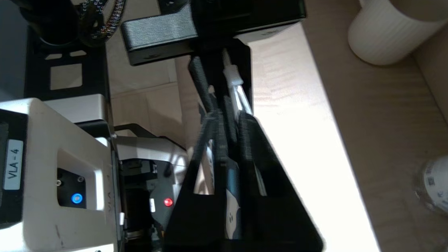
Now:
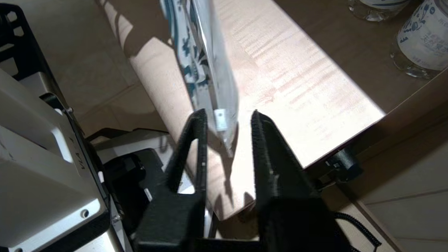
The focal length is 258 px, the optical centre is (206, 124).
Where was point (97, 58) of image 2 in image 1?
hidden
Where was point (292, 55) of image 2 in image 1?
[338, 211]
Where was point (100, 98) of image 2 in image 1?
[140, 83]
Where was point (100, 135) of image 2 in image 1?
[128, 128]
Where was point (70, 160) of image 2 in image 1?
[102, 206]
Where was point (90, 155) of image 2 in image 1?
[119, 189]
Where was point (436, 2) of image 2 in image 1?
out of view
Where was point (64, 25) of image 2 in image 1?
out of view
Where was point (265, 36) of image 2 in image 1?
[321, 178]
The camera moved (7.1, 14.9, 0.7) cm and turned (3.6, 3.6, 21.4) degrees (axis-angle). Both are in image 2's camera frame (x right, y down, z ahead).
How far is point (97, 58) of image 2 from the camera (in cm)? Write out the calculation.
Match in image 1: hidden, so can't triangulate
Depth by eye ≈ 134.3 cm
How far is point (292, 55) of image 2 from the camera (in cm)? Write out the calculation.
Match in image 1: (338, 211)
Lens distortion: small
With the camera's turn undone = (338, 211) rotated by (-3.6, -3.6, -21.4) degrees = (345, 175)
Parallax in y = 175 - 55 = 120 px
Pixels from centre = 175 - 124 = 51 px
Depth = (focal length · move down - pixels from centre · move ahead) / parallax = (258 · 14.9 - 51 · 0.7) / 120 = (3844.2 - 35.7) / 120 = 3808.5 / 120 = 31.7 cm
